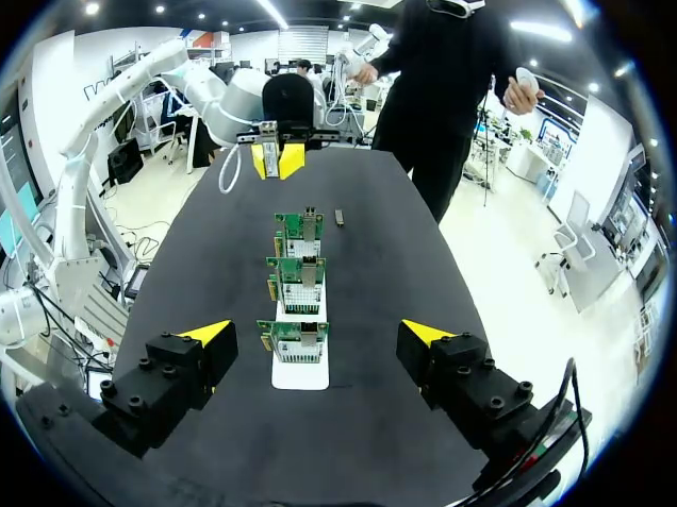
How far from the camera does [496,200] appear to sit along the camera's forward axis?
2.32 meters

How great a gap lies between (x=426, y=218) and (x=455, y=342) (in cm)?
51.0

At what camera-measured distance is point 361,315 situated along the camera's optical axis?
359mm

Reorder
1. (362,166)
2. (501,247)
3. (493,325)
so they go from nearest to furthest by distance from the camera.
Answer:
1. (362,166)
2. (493,325)
3. (501,247)

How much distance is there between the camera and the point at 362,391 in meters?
0.27

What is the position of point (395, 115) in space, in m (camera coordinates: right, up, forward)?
(0.238, 0.553, 0.763)

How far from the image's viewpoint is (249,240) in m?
0.44

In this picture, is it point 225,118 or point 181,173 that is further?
point 181,173

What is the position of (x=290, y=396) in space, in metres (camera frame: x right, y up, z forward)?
(-0.063, -0.199, 0.260)

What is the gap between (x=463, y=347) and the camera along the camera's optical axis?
7.6 centimetres

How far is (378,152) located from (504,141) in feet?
8.36

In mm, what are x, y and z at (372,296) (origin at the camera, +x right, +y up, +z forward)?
(58, -74, 384)

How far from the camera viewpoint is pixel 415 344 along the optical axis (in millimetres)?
102

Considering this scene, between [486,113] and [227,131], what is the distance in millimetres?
3157

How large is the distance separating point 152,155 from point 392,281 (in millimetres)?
4049

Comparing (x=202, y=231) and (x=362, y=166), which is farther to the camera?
(x=362, y=166)

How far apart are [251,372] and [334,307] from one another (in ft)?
0.55

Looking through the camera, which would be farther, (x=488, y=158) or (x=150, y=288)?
(x=488, y=158)

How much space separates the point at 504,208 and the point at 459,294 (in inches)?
104.31

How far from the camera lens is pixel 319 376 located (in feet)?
0.93

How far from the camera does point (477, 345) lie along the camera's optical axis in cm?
7.5

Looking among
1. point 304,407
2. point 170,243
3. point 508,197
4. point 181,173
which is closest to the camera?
point 304,407

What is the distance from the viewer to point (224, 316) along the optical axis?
32.7 cm
